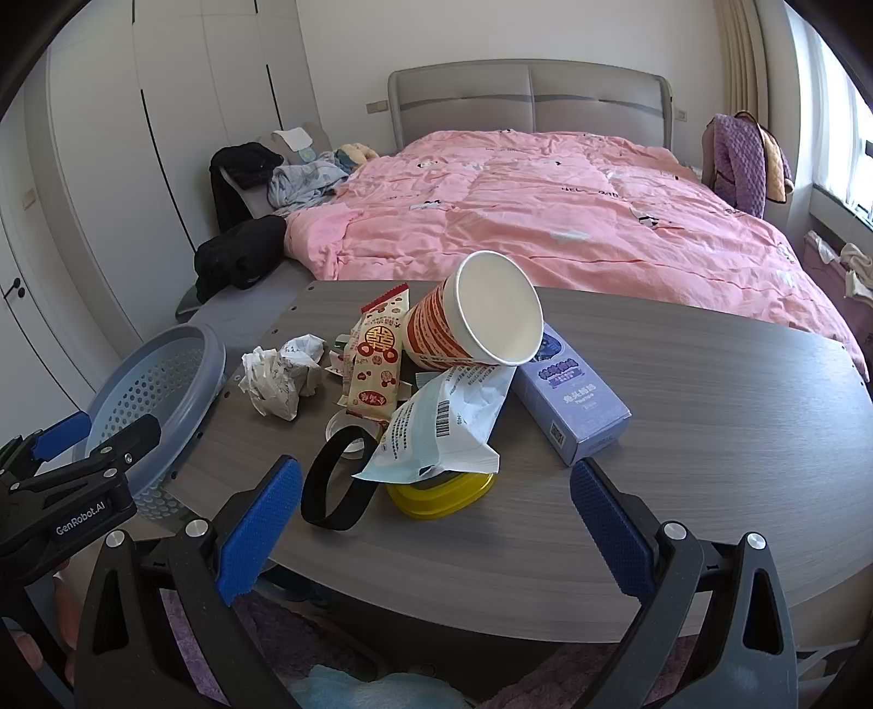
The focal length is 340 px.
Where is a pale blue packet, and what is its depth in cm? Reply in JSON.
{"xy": [442, 426], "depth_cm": 16.2}
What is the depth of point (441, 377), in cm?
19.2
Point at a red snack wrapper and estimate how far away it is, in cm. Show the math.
Pixel: (377, 355)
Endpoints: (344, 349), (402, 357)
Size in pixels = √((402 − 344)² + (357 − 349)²) = 59 px
Real size ≈ 4.1 cm
Distance = focal length × real size ÷ size in pixels = 340 × 4.1 ÷ 59 = 23.6 cm
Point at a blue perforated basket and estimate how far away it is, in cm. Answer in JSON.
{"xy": [159, 393], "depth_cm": 37.5}
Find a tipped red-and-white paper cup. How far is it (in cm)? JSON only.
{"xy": [480, 319], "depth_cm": 20.7}
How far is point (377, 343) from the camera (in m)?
0.23
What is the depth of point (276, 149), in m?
1.44
